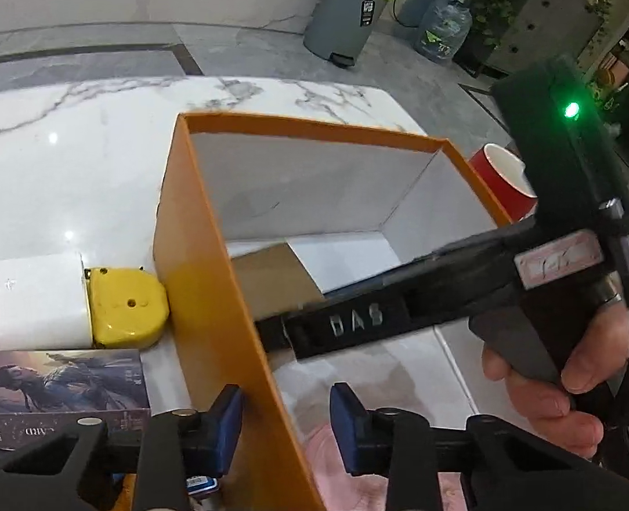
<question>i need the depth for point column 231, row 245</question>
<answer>12.4 in.</answer>
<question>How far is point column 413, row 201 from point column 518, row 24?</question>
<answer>100.0 in.</answer>
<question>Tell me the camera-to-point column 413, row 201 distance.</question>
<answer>13.9 in.</answer>
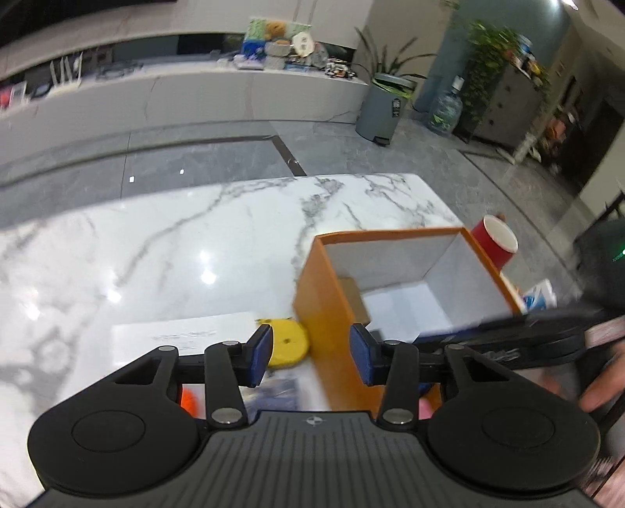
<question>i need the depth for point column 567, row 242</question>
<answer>70.7 in.</answer>
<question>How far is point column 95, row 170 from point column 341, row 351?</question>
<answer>51.1 in.</answer>
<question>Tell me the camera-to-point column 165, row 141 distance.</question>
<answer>46.5 in.</answer>
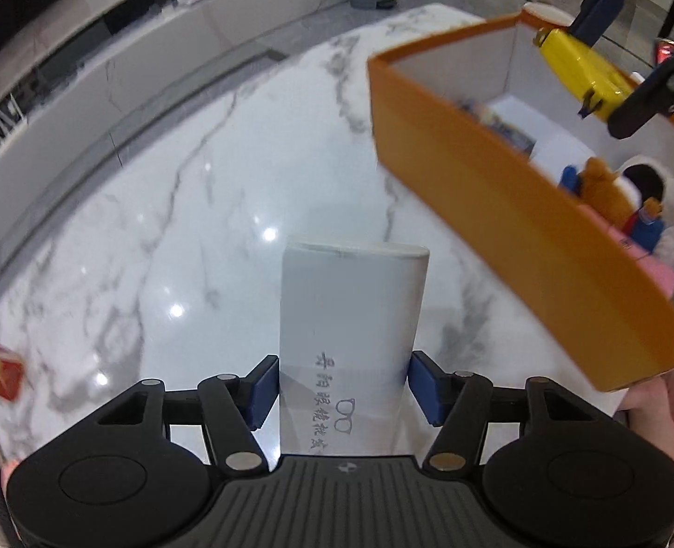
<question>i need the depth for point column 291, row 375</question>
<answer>4.8 in.</answer>
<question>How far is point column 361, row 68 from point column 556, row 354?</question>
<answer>16.8 in.</answer>
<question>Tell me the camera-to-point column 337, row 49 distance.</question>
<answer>18.2 in.</answer>
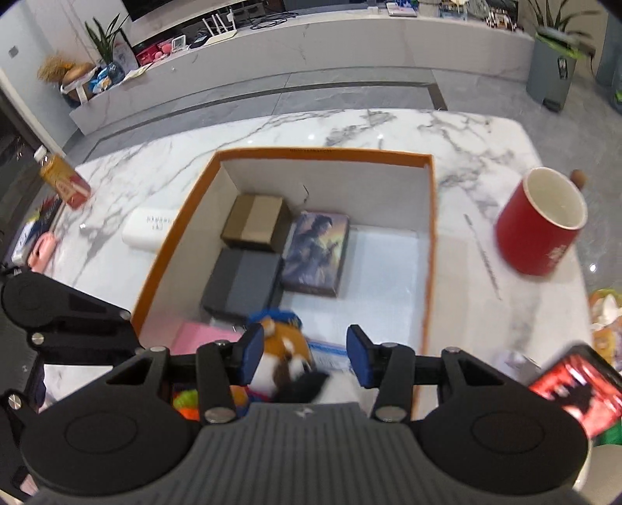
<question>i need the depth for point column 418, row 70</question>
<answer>47.8 in.</answer>
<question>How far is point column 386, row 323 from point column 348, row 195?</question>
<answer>5.2 in.</answer>
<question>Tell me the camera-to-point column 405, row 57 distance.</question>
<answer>47.1 in.</answer>
